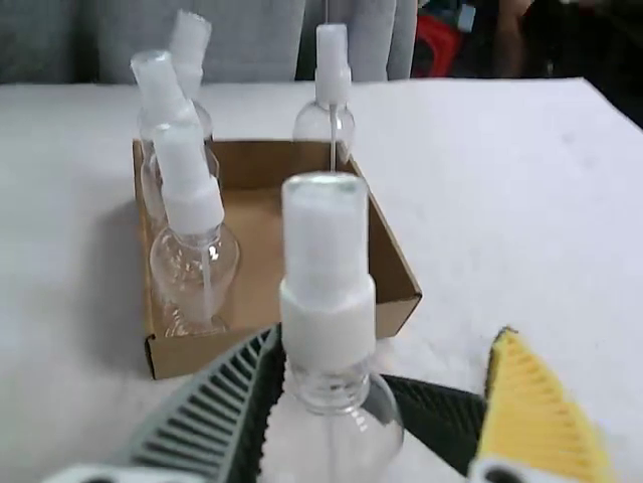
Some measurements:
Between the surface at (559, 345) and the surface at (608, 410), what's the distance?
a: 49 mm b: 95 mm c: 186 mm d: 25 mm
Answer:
a: 49 mm
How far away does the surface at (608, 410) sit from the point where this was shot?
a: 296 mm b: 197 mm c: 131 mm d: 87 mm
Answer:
a: 296 mm
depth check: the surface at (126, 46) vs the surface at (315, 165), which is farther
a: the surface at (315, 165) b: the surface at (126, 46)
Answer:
b: the surface at (126, 46)
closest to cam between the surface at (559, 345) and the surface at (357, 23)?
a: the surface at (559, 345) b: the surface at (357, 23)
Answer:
a: the surface at (559, 345)
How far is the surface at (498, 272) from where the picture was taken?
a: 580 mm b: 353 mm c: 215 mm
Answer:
b: 353 mm
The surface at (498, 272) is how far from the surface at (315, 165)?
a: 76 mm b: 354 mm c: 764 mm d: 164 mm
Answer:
d: 164 mm
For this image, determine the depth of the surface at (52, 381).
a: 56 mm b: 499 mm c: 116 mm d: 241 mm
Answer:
d: 241 mm
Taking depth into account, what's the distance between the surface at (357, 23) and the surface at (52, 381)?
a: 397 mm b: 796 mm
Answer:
a: 397 mm
